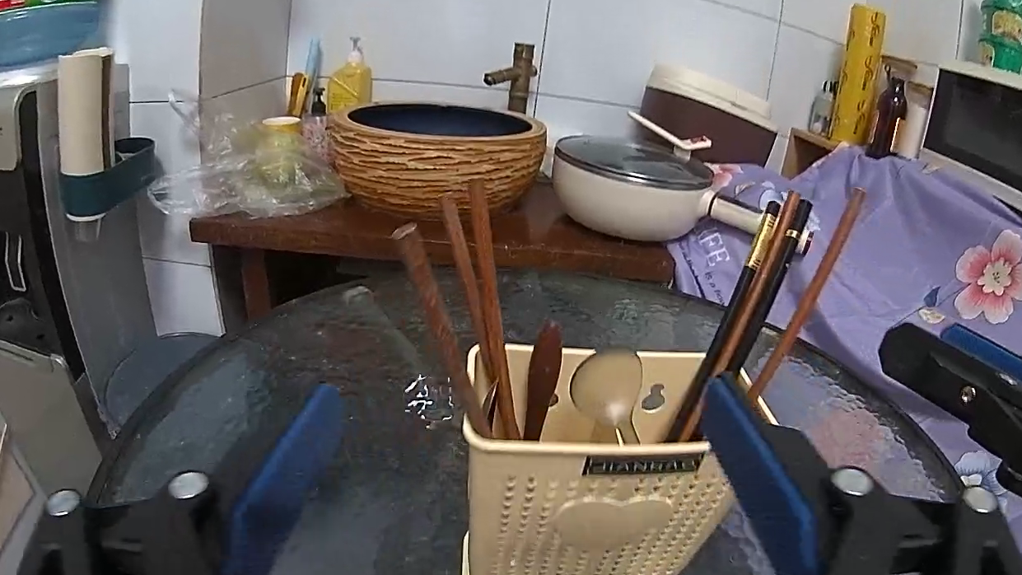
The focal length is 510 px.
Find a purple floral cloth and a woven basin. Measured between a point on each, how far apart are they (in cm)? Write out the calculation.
Purple floral cloth: at (936, 255), depth ≈ 67.7 cm
Woven basin: at (438, 156), depth ≈ 72.1 cm
Offset in the image plane ≈ 87.3 cm
Depth offset = 72.1 - 67.7 = 4.4 cm
Distance = √(offset in the image plane² + depth offset²) = √(87.3² + 4.4²) = 87.4 cm
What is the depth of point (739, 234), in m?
0.783
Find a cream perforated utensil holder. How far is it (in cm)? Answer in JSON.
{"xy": [590, 519], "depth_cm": 20.6}
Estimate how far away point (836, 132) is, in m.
1.047
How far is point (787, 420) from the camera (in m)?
0.434
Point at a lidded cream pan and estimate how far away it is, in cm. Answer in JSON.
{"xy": [632, 189], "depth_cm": 75.0}
